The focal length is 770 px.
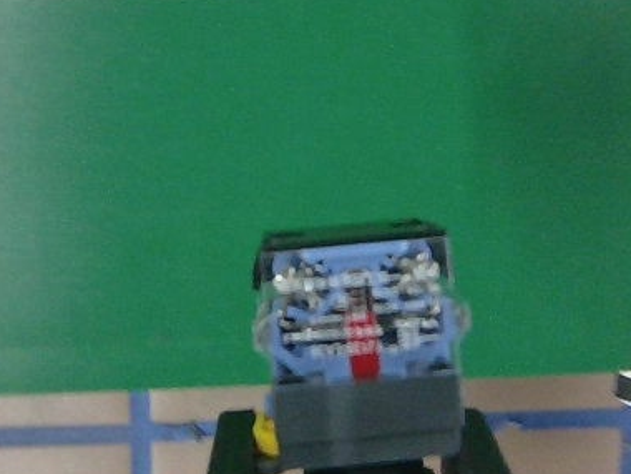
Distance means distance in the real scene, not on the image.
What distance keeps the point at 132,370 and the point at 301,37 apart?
139mm

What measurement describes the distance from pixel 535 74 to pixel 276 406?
19.4 centimetres

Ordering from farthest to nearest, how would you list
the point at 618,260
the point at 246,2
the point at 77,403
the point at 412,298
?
1. the point at 77,403
2. the point at 618,260
3. the point at 246,2
4. the point at 412,298

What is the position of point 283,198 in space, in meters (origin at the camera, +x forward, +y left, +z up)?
(0.290, 0.012, 0.014)

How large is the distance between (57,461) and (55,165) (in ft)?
0.538

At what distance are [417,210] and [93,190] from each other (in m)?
0.122

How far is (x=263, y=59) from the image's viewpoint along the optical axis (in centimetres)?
28.0

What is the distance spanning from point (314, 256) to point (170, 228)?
0.154m

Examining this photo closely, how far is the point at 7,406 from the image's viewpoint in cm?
36.7

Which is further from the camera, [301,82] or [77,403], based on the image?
[77,403]

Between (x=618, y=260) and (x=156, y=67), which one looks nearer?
(x=156, y=67)

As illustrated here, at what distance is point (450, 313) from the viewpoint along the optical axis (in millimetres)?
145

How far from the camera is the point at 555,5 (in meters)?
0.283

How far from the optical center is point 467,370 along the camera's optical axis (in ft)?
0.991

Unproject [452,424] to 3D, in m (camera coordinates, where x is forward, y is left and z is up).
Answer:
(0.142, -0.024, -0.033)

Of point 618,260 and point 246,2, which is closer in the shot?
point 246,2

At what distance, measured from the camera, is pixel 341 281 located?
0.473 feet

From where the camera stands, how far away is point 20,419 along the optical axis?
369 millimetres

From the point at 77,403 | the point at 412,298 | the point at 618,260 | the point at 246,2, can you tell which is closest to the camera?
the point at 412,298

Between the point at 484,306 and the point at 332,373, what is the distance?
0.170 metres

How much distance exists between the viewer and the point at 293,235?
0.525 feet

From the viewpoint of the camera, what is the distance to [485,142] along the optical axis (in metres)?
0.291

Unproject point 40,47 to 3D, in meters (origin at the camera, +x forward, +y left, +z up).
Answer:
(0.273, 0.100, 0.069)
